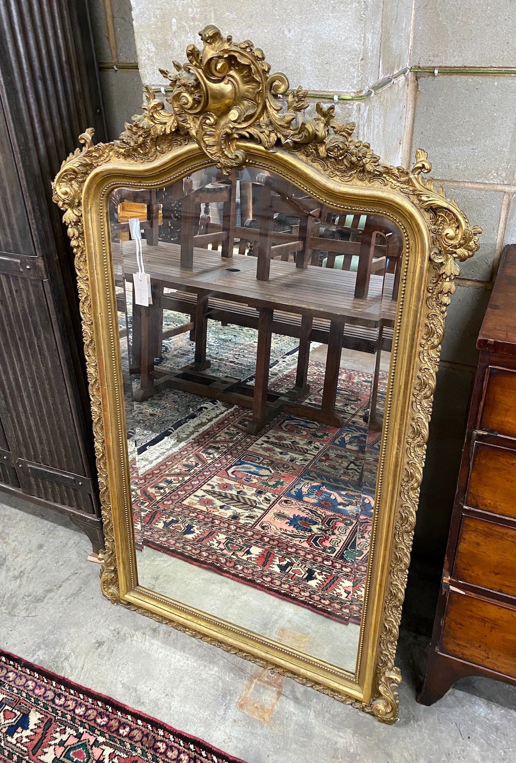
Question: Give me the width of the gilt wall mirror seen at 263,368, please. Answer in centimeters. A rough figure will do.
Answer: 83 cm, roughly.

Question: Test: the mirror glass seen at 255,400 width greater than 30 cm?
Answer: yes

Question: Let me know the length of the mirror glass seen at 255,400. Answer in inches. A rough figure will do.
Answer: 46 in or so.

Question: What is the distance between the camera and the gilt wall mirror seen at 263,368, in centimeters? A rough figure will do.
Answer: Approximately 186 cm.

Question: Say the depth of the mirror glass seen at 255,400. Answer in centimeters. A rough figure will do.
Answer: 193 cm, roughly.

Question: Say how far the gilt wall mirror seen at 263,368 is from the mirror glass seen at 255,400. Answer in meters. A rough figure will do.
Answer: The distance is about 0.11 m.

